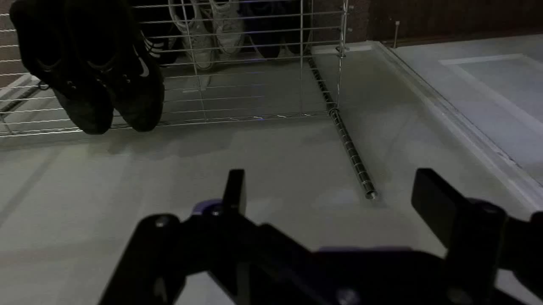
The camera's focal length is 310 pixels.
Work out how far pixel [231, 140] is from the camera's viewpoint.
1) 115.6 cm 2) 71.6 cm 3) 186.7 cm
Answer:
2) 71.6 cm
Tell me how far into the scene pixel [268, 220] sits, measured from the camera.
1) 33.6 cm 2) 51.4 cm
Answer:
2) 51.4 cm
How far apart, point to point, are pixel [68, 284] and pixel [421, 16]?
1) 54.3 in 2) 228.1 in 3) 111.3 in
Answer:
1) 54.3 in
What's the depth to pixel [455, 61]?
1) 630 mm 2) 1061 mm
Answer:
2) 1061 mm
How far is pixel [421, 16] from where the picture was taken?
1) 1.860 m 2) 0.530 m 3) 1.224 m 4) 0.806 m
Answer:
3) 1.224 m
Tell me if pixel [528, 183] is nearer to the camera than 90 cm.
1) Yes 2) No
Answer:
1) Yes
